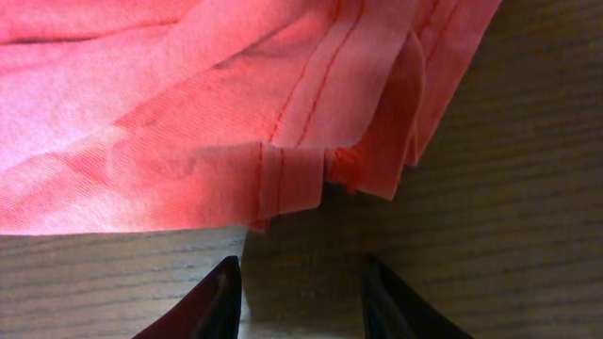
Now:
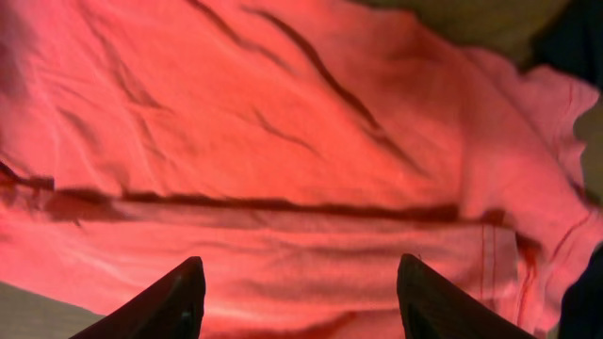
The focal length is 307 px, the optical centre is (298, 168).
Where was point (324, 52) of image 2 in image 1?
out of view
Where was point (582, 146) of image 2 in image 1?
out of view
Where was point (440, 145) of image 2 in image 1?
out of view
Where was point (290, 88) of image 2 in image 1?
out of view
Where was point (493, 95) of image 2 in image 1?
out of view
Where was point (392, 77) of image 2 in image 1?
out of view
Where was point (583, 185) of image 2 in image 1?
out of view
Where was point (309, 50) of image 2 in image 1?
out of view
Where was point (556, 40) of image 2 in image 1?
out of view
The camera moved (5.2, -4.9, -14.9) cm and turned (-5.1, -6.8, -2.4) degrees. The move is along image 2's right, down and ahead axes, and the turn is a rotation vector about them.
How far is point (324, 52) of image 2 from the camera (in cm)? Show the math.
Match in image 1: out of view, so can't triangulate
Depth ≈ 23.2 cm
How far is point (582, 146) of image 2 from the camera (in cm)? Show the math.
Match in image 1: out of view, so can't triangulate
Depth ≈ 19.5 cm
